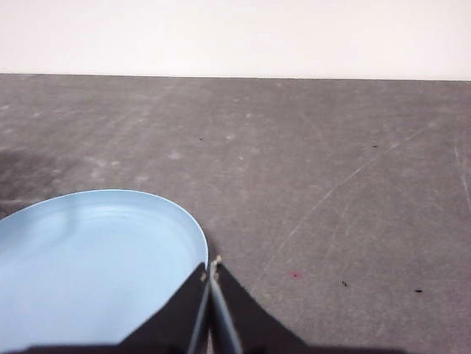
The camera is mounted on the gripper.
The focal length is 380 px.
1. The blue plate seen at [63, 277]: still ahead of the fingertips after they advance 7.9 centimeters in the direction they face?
Yes.
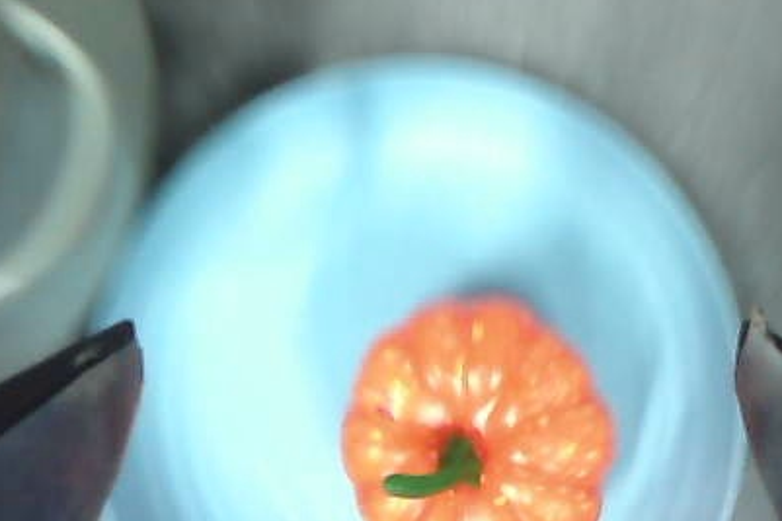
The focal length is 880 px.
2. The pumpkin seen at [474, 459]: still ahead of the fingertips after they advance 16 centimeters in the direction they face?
No.
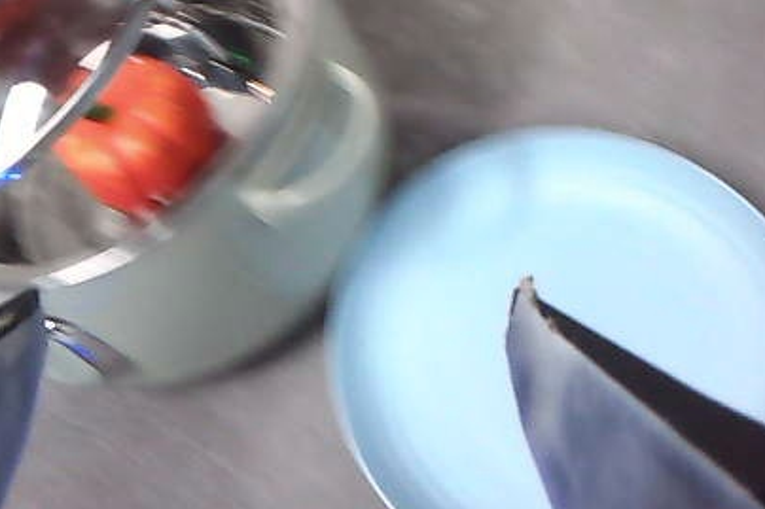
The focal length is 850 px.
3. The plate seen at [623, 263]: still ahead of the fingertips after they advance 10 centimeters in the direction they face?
Yes.
